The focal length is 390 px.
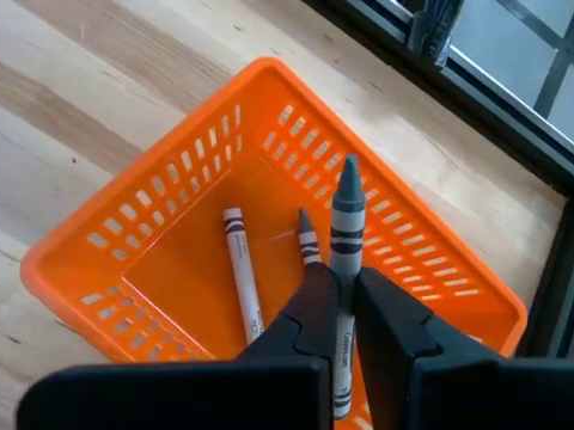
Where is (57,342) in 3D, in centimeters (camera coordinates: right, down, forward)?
(-9.5, 5.3, 16.7)

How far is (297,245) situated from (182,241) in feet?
0.180

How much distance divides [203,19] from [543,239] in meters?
0.241

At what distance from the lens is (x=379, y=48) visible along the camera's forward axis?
22.5 centimetres

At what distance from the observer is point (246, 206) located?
7.56 inches

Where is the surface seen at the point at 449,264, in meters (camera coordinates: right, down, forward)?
(0.071, 0.022, 0.165)

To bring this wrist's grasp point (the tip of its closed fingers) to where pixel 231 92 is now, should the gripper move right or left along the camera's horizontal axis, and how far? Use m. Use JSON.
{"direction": "left", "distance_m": 0.038}

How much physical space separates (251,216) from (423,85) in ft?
0.436

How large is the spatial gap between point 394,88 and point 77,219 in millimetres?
183

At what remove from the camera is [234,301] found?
18.4 cm

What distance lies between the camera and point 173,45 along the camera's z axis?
0.202 m

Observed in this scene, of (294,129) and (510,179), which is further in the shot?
(510,179)

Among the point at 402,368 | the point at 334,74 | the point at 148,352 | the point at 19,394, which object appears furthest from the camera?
the point at 334,74

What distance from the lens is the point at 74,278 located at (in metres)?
0.134

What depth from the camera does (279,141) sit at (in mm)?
180

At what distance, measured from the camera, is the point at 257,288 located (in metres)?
0.187

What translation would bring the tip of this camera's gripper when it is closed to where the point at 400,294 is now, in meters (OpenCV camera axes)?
(0.006, -0.001, -0.025)

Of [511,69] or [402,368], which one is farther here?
[511,69]

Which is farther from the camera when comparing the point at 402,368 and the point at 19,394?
the point at 19,394

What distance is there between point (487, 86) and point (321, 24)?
10.6 centimetres

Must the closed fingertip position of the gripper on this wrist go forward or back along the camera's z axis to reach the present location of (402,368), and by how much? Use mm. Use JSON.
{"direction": "back", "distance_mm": 45}

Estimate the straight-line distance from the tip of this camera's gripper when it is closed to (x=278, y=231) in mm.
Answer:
89

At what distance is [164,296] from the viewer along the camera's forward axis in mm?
177

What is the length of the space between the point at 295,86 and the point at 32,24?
13.3 centimetres

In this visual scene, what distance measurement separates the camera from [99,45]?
0.633ft

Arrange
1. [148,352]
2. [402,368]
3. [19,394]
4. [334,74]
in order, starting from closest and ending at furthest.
[402,368]
[148,352]
[19,394]
[334,74]

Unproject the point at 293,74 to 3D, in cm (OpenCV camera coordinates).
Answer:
(0.3, -5.4, 15.0)
